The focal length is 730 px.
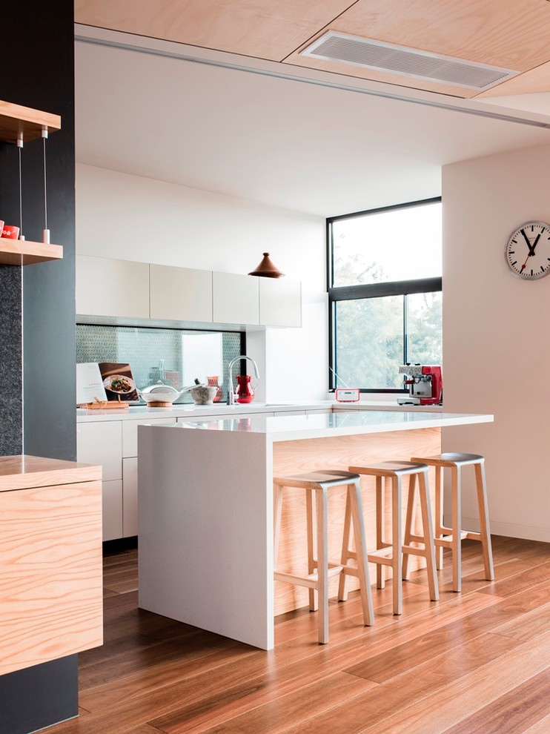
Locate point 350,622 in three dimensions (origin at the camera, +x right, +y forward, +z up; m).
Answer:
(0.34, 3.25, -1.13)

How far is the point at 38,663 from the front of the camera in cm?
192

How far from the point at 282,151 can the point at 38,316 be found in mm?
2835

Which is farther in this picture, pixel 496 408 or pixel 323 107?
pixel 496 408

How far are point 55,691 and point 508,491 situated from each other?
3.47 m

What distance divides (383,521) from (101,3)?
282 centimetres

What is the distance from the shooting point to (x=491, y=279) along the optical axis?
5.07 m

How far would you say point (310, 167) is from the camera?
5168 millimetres

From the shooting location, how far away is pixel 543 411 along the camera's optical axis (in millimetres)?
4758

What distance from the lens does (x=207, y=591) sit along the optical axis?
314 cm

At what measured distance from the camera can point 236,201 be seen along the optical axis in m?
6.08

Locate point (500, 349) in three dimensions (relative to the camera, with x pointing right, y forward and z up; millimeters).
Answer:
(1540, 5000, 119)

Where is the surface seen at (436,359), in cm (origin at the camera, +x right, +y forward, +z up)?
(130, 591, 6)

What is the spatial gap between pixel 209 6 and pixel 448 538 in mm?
2906

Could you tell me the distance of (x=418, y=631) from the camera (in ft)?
10.2

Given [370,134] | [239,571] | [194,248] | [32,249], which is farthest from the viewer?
[194,248]

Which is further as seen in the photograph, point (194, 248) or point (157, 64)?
point (194, 248)

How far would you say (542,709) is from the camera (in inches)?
92.9

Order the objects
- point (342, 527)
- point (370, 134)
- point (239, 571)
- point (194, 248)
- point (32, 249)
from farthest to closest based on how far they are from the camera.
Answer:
point (194, 248) > point (370, 134) > point (342, 527) > point (239, 571) > point (32, 249)

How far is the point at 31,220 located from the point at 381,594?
2474 mm

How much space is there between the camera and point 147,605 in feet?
11.3

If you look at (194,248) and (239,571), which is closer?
(239,571)

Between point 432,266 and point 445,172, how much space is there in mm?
889
